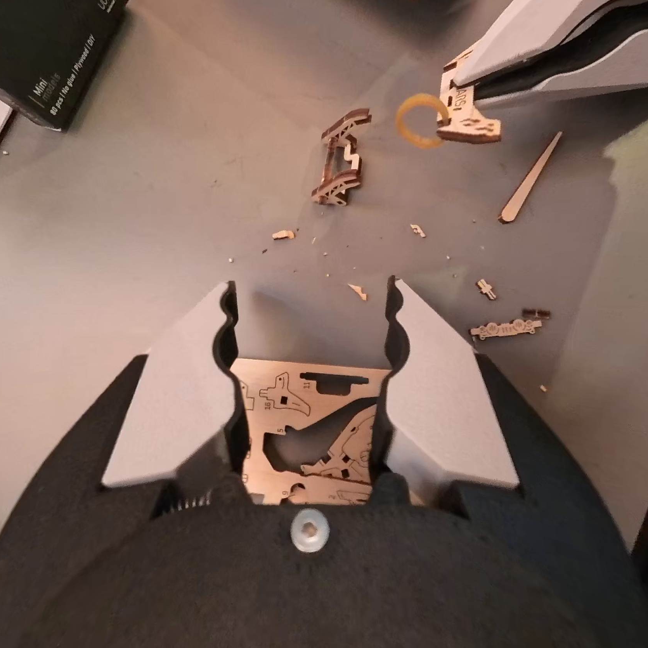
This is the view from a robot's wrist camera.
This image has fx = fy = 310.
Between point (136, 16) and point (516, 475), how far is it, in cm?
Somewhere around 28.8 cm.
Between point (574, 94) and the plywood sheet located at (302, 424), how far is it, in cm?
Somewhere around 17.1 cm.
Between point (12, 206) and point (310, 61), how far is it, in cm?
Somewhere around 19.3 cm.
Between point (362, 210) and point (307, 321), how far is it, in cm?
Somewhere around 6.6 cm.
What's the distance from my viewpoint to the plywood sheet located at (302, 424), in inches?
6.1 in.
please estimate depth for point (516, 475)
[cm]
Its depth is about 6.3 cm.
